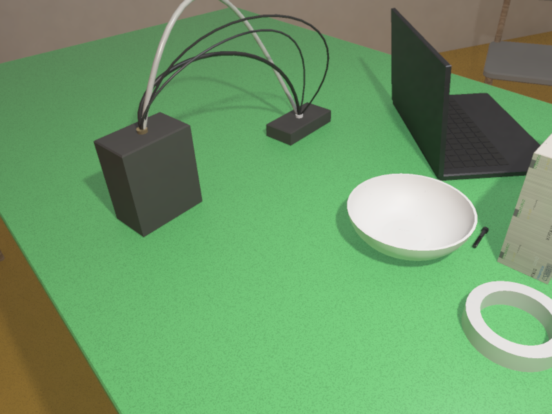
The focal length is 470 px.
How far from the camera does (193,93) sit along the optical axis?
108.3 centimetres

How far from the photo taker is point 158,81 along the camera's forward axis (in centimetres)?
63.6

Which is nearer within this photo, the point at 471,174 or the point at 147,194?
the point at 147,194

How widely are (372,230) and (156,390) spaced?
1.156 ft

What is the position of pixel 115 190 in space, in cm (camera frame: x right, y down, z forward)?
(-22.6, -2.3, 66.5)

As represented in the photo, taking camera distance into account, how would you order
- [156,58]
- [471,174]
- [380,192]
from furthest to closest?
1. [471,174]
2. [380,192]
3. [156,58]

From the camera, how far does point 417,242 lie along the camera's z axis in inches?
25.38

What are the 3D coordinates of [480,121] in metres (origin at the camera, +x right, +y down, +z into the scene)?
(0.391, -0.164, 0.901)

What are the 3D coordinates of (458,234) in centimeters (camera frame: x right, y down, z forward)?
(24.4, 3.6, 63.0)

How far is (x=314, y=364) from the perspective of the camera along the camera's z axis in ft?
1.649

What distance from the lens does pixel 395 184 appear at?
27.55 inches

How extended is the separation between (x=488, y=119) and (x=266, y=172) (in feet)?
1.468

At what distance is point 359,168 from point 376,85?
1.186 feet

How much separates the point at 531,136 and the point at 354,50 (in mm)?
578

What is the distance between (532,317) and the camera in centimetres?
54.2

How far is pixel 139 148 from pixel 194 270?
174mm

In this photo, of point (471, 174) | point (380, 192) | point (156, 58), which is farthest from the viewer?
point (471, 174)

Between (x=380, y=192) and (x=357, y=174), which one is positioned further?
(x=357, y=174)

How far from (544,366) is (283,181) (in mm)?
450

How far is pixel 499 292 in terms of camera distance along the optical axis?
0.545 meters

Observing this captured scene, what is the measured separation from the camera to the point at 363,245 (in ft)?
2.133

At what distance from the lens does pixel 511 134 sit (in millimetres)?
854

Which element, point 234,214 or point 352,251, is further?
point 234,214
